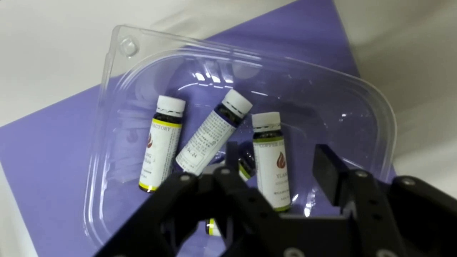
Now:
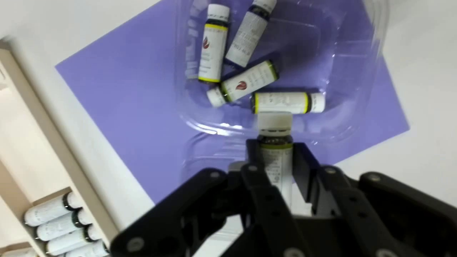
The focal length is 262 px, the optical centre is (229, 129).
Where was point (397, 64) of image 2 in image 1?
hidden
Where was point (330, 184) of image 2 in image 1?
on the gripper
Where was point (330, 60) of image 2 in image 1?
hidden
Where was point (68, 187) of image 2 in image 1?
out of view
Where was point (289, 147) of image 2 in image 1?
moved
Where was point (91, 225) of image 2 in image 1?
out of view
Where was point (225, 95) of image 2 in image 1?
hidden
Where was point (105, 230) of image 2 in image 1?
out of view
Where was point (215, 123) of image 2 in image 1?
hidden
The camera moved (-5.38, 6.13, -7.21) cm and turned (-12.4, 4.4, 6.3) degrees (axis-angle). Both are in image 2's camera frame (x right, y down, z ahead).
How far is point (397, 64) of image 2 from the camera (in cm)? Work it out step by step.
Match in image 1: hidden, so can't triangulate
Depth ≈ 29.5 cm
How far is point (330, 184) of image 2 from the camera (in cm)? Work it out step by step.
Match in image 1: it moves with the camera, so can't triangulate
Depth ≈ 11.4 cm
